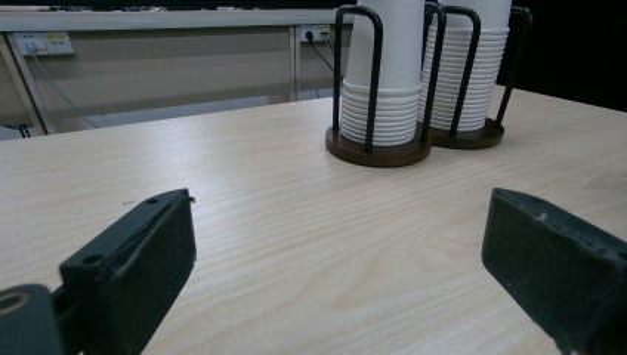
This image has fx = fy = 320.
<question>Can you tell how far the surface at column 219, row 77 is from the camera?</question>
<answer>Approximately 156.6cm</answer>
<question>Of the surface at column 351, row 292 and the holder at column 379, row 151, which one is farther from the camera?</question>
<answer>The holder at column 379, row 151</answer>
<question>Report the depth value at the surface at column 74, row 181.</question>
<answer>Approximately 26.8cm</answer>
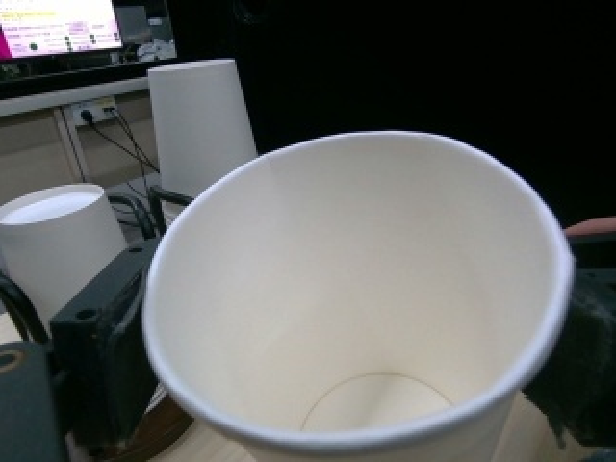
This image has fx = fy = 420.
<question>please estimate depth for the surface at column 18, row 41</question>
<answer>Approximately 164.9cm</answer>
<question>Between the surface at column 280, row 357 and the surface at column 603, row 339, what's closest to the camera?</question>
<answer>The surface at column 603, row 339</answer>
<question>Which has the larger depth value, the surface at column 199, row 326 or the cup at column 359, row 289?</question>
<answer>The cup at column 359, row 289</answer>
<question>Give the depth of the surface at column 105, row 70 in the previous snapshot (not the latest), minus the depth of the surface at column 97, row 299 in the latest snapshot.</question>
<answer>133.8cm</answer>
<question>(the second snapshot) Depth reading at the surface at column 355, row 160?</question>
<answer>Approximately 9.6cm</answer>
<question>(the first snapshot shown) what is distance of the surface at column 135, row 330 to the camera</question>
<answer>Approximately 6.2cm</answer>
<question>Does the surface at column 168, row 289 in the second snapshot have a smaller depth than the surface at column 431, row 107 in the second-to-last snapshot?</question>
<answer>Yes</answer>
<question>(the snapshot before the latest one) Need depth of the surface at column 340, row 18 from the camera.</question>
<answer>Approximately 28.2cm</answer>
